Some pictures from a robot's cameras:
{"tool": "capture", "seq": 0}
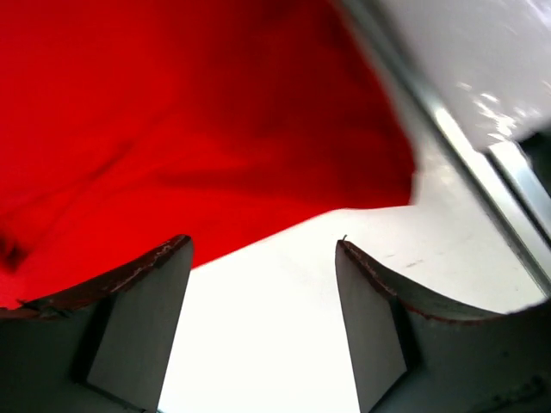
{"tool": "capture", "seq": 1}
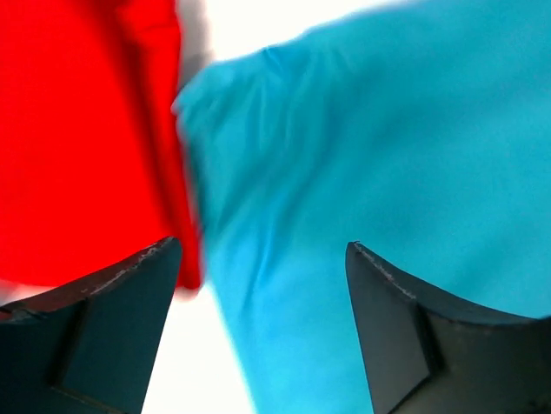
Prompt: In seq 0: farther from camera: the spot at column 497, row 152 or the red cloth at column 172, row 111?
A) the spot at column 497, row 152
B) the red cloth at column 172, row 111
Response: B

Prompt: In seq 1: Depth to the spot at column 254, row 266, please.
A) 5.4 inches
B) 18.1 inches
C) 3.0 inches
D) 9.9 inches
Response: D

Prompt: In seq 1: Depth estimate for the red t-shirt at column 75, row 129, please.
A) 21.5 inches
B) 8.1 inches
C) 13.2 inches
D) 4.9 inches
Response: B

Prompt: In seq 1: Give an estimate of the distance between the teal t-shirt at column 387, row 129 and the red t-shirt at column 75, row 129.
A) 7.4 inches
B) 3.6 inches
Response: A

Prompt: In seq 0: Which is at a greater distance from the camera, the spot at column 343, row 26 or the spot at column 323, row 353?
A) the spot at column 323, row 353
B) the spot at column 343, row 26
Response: A

